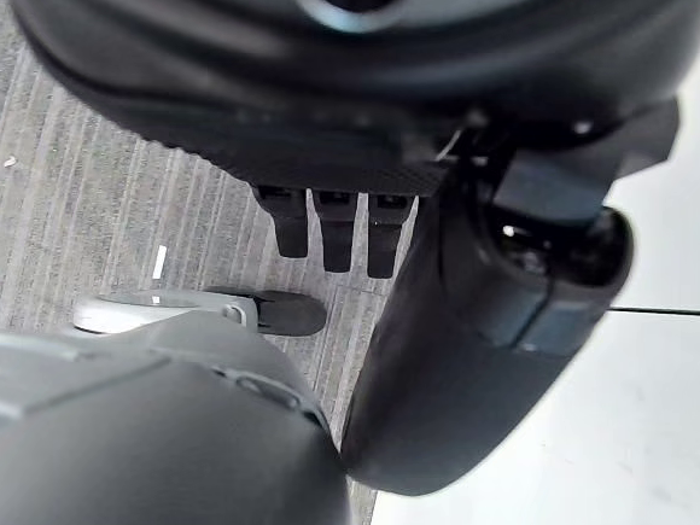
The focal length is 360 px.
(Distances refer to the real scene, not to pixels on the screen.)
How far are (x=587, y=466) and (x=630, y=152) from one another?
12.01 inches

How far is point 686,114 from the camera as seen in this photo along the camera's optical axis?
23.6 centimetres

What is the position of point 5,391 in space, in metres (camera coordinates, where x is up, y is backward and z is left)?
(-0.032, -0.095, 0.085)

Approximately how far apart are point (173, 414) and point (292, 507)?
0.118 feet

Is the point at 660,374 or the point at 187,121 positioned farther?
the point at 660,374

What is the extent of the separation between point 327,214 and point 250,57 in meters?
0.089

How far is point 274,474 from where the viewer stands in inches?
3.35

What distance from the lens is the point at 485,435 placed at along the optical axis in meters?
0.059

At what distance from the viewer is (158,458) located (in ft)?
0.248

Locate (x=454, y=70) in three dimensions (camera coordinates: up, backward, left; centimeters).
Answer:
(2.2, -4.3, -1.2)

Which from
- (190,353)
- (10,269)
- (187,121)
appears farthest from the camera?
(10,269)

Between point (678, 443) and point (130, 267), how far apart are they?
23.85 inches

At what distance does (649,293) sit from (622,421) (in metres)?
0.091

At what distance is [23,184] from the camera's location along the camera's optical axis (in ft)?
1.697

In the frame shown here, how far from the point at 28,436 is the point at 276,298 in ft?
1.575

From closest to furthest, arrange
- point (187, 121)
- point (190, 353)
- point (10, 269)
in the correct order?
1. point (187, 121)
2. point (190, 353)
3. point (10, 269)

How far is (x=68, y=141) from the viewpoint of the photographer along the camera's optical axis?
528 mm

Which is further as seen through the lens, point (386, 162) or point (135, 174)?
point (135, 174)

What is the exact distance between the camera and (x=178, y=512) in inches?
2.64

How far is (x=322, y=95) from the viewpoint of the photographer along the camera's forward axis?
4.8 cm

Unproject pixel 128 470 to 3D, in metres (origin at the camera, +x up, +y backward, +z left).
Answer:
(-0.039, -0.071, 0.041)

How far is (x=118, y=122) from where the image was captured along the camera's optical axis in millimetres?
63

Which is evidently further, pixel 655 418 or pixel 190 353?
pixel 655 418
